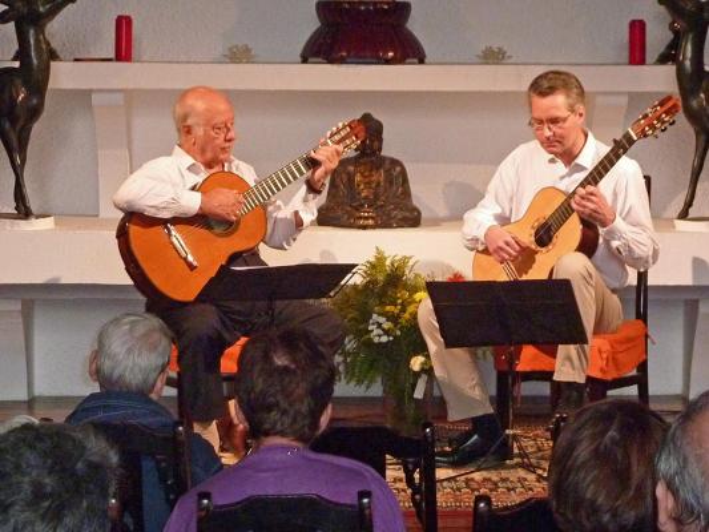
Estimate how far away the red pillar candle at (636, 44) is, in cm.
930.3
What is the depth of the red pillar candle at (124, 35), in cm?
913.7
